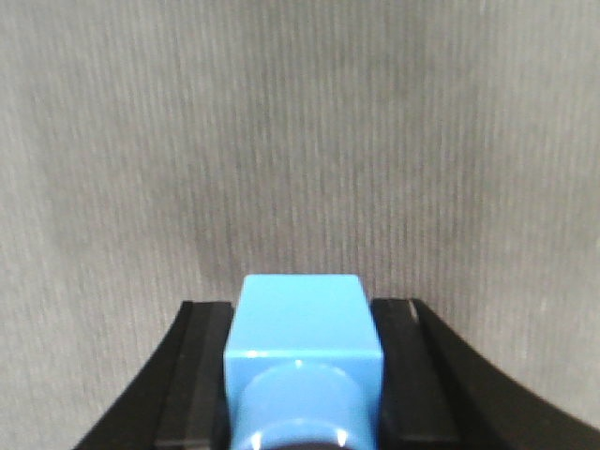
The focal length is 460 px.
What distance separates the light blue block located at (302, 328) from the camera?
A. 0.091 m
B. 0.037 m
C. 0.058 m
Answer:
A. 0.091 m
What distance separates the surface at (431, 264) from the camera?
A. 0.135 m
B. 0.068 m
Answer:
A. 0.135 m
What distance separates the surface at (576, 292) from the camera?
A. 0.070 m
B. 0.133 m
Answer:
B. 0.133 m
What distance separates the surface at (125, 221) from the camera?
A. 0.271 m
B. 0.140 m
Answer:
B. 0.140 m
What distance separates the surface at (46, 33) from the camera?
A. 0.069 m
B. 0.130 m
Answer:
B. 0.130 m
